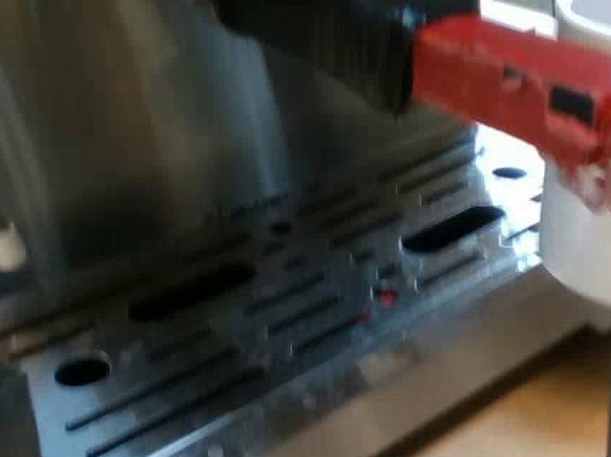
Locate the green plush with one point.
There isn't a green plush in this view.
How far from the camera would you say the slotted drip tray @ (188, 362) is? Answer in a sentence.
The slotted drip tray @ (188, 362) is at a depth of 30.6 cm.
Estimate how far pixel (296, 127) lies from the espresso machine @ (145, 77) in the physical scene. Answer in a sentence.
The segment joining the espresso machine @ (145, 77) and pixel (296, 127) has a length of 8.3 cm.
